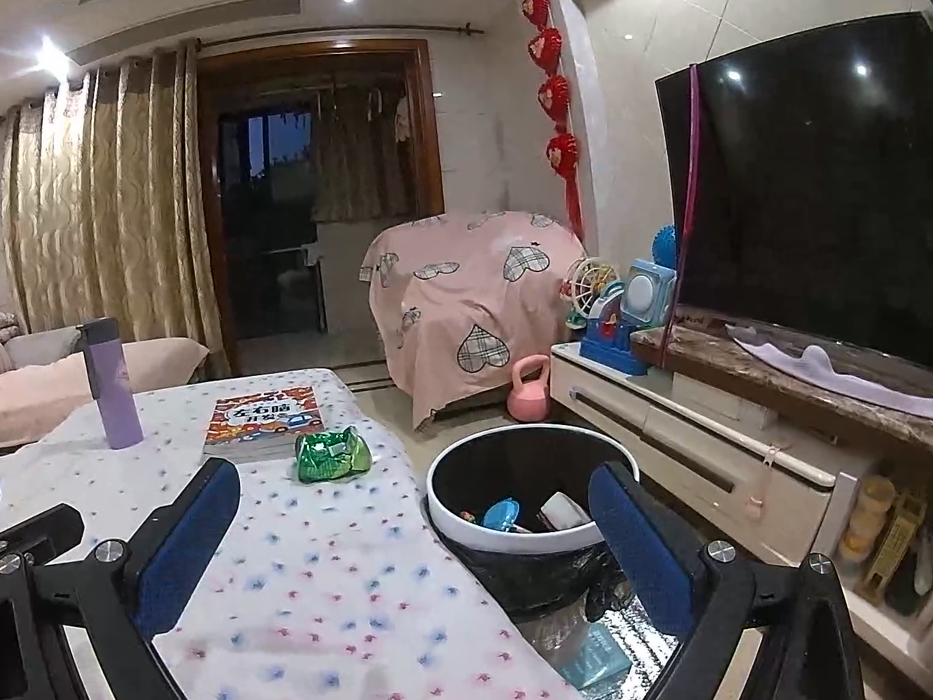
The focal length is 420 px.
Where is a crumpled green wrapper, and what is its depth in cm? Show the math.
Position in the image: (333, 456)
Opposite edges: (295, 462), (368, 448)
Apparent size = sqrt((368 - 295)^2 + (462 - 448)^2) = 74 px
Physical size ≈ 8.0 cm
Distance = focal length * physical size / apparent size = 420 * 8.0 / 74 = 45.4 cm
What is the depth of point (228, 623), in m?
0.23
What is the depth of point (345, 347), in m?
3.22
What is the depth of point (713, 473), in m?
0.74
